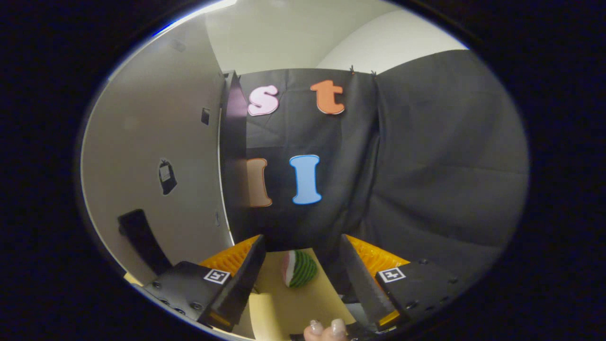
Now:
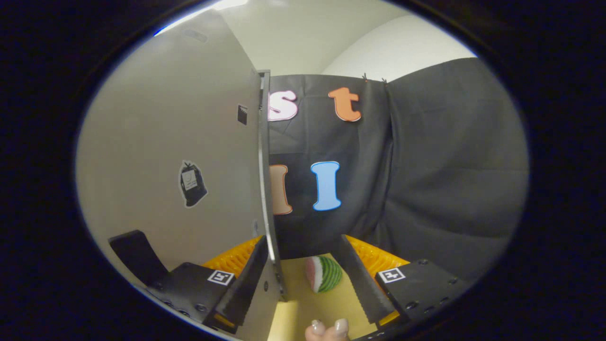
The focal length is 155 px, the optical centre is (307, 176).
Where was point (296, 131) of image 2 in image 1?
[276, 125]
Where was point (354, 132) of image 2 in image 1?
[336, 125]
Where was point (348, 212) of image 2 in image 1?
[328, 207]
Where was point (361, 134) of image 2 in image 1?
[344, 127]
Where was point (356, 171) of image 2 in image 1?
[337, 165]
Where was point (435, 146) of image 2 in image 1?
[423, 140]
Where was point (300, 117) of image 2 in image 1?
[281, 111]
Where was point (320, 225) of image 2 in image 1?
[299, 219]
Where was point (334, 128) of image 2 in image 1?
[315, 121]
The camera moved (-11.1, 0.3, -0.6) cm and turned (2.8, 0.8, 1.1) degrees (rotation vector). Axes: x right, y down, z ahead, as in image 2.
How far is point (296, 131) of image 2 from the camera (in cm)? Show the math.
Same point in image 1: (276, 125)
Lens distortion: too large to triangulate
Depth ~ 71.7 cm
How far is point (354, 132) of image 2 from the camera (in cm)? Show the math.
Same point in image 1: (336, 125)
Lens distortion: too large to triangulate
Depth ~ 73.8 cm
